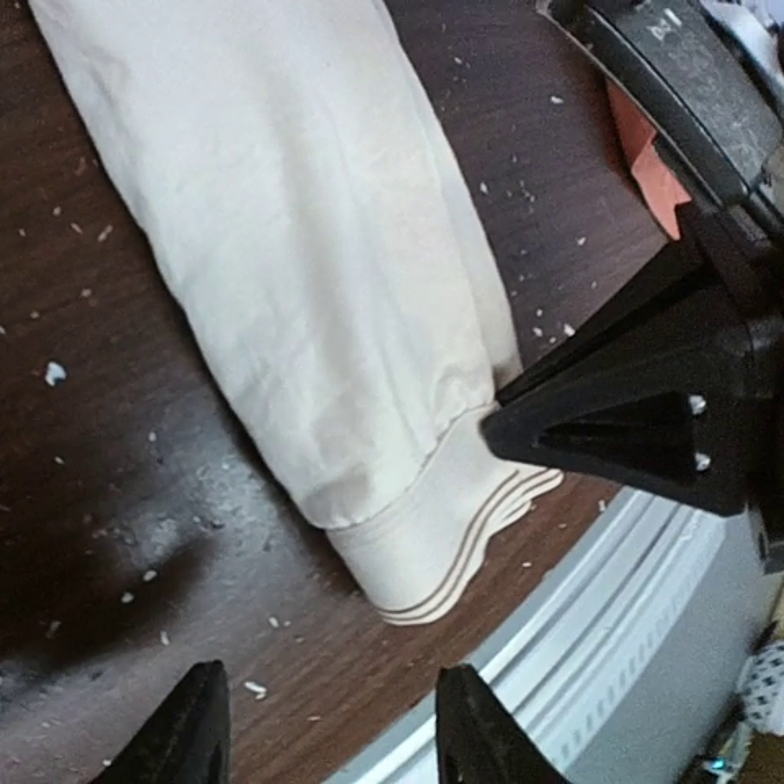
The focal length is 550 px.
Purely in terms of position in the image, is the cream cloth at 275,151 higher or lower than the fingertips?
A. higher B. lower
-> A
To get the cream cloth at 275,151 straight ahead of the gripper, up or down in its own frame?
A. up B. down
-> A
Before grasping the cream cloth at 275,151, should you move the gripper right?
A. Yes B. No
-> B
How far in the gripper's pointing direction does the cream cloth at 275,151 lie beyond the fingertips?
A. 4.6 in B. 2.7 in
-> B
